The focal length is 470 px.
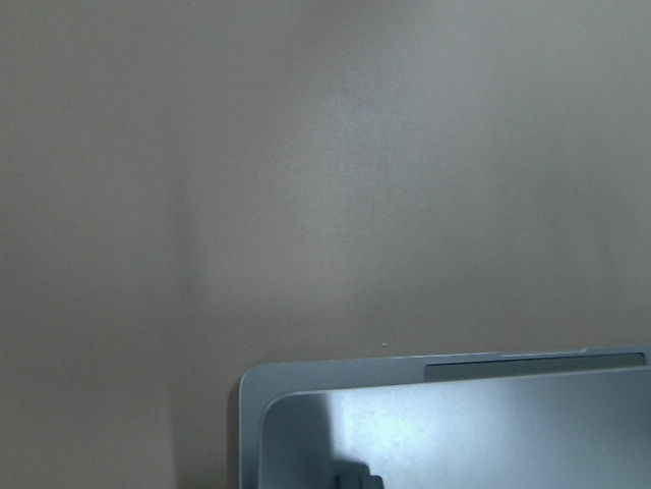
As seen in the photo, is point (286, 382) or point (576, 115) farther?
point (576, 115)

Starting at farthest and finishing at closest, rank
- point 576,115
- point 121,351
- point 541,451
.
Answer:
point 576,115, point 541,451, point 121,351

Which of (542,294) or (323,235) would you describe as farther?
(542,294)

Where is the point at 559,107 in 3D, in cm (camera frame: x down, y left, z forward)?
(-8.8, -14.8, 29.8)

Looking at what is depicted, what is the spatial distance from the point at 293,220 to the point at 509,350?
132mm

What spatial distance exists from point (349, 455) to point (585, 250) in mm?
184

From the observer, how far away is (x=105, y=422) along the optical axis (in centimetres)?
18.6

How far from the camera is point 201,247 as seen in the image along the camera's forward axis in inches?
8.36

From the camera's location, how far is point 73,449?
181 mm

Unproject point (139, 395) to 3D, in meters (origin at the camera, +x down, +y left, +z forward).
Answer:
(0.060, 0.075, 0.192)

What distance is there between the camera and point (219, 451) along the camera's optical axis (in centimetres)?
19.5

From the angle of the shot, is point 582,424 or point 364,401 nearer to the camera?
point 364,401

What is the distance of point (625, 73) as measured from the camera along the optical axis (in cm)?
32.4

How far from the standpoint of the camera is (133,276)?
0.659 ft

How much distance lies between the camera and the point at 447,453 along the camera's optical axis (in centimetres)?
21.6

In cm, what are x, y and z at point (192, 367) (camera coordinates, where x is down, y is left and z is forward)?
(5.1, 5.6, 20.0)

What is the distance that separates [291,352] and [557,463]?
14.3 centimetres

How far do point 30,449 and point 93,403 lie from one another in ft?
0.085

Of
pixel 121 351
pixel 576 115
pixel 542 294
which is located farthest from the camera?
pixel 576 115

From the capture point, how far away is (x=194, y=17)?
9.29 inches

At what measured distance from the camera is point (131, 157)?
0.212 meters

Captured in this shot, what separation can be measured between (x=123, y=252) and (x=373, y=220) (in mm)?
118

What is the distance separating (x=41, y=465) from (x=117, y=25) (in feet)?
0.630
